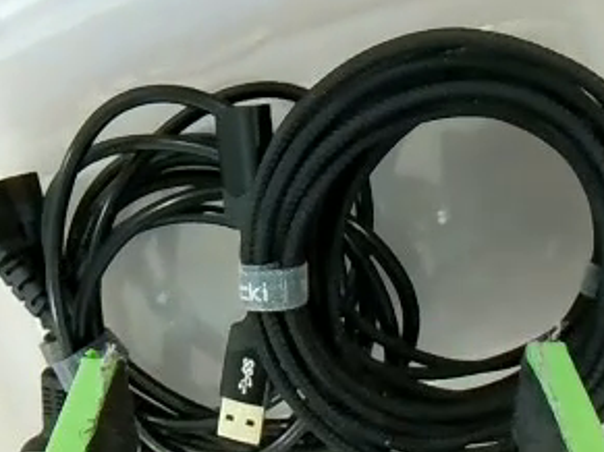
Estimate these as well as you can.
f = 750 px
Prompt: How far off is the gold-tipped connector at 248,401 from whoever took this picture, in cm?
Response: 23.7 centimeters

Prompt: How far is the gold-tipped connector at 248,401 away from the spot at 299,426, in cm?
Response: 1.9 centimeters

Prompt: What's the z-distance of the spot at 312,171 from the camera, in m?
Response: 0.207 meters

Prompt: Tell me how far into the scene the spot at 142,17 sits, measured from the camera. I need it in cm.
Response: 22.4 centimeters

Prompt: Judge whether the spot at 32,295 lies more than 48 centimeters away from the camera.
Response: No

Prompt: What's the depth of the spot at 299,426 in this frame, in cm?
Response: 24.0 centimeters

